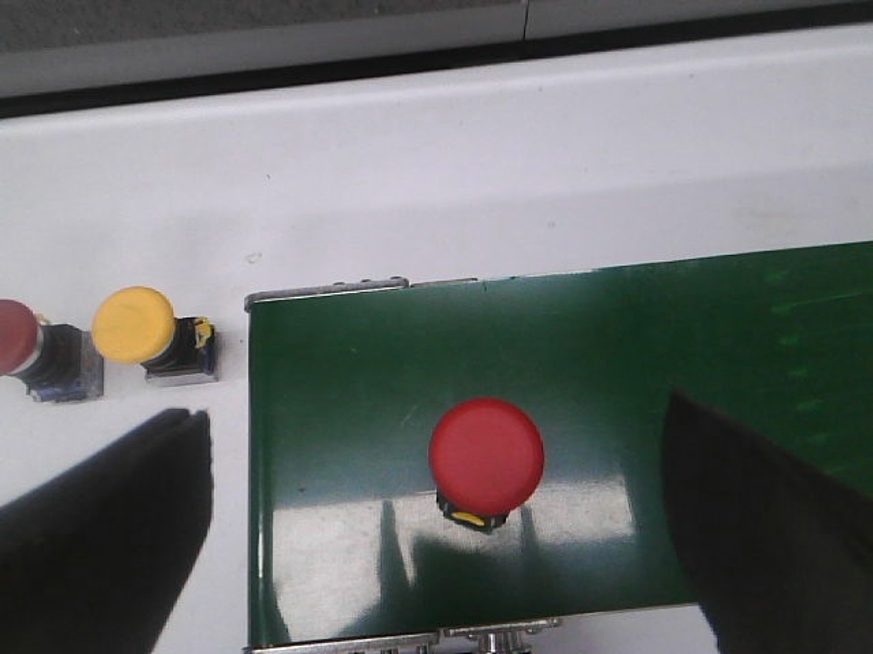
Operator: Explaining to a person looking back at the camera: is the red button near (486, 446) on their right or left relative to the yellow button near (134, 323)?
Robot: left
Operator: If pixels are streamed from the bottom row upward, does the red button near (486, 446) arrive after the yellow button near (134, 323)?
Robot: no
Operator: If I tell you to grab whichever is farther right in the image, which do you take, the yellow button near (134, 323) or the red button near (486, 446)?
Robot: the red button
